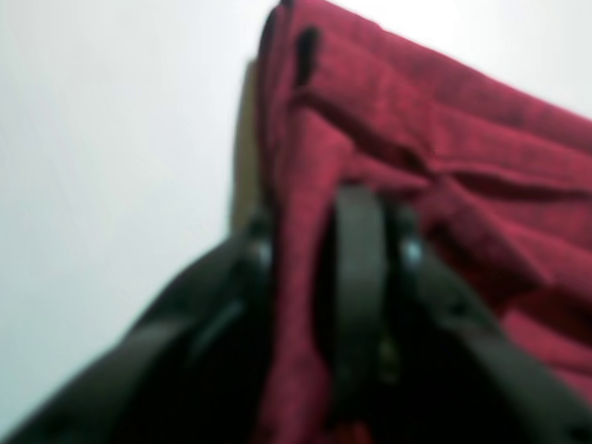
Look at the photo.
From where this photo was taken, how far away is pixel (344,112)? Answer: 4.6 in
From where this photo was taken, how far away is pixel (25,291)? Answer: 4.3 in
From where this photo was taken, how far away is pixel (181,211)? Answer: 4.5 in
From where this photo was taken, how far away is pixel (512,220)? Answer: 4.9 in
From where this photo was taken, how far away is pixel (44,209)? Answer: 4.4 in
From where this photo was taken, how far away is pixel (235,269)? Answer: 3.8 in
